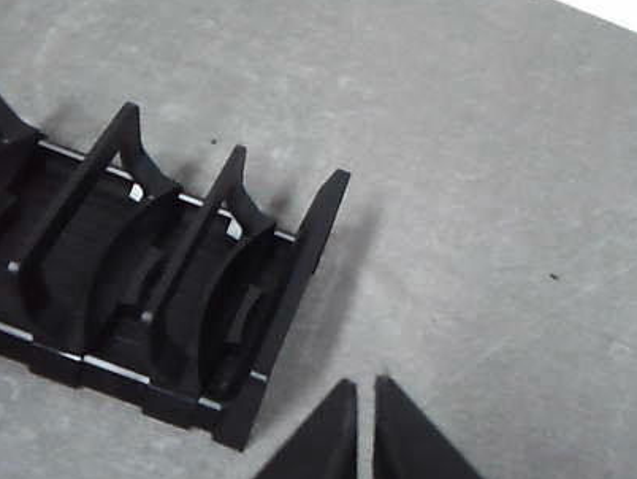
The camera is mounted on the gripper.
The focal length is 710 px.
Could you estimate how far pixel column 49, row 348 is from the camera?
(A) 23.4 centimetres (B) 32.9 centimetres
B

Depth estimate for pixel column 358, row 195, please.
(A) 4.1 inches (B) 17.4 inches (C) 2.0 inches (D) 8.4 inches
B

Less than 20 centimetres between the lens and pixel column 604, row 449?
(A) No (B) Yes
A

